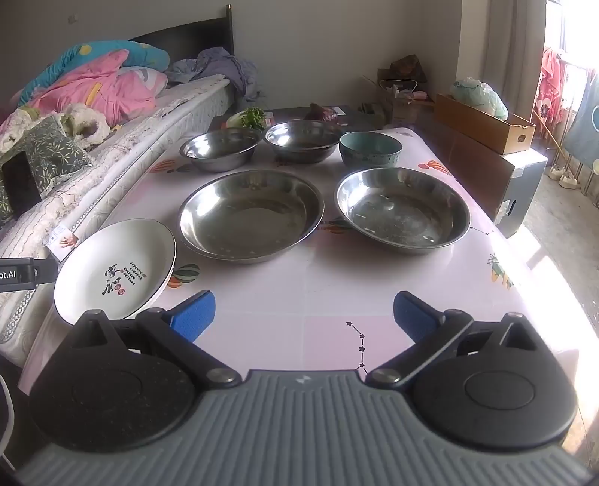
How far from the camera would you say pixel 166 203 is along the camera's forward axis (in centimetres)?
43.6

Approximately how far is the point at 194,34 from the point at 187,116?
1.083 metres

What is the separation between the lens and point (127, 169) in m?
0.615

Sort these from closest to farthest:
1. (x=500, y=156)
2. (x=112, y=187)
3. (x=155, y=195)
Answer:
(x=155, y=195) < (x=112, y=187) < (x=500, y=156)

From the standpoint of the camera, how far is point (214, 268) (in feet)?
1.053

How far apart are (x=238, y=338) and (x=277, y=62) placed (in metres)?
1.953

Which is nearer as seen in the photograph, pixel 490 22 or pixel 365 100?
pixel 490 22

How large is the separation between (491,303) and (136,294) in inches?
16.19

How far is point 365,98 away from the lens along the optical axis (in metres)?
1.896

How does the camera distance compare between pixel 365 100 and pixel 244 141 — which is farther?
pixel 365 100

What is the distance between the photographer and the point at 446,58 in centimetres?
128.2

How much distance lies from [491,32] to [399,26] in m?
0.723

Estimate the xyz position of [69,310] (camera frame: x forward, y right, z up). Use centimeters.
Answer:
(23.4, -27.8, -9.9)

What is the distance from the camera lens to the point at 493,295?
270 mm

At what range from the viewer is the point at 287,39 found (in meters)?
1.628

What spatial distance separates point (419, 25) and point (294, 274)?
80.33 inches

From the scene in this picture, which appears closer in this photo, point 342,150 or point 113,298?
point 113,298

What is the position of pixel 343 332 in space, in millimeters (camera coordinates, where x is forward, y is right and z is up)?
(252, 38, -101)

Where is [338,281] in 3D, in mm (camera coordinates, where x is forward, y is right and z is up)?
(303, 39, -60)

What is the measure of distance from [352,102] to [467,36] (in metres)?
1.010

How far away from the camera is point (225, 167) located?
1.644ft

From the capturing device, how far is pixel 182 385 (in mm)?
49

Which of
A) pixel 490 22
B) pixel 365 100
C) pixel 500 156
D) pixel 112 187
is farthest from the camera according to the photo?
pixel 365 100
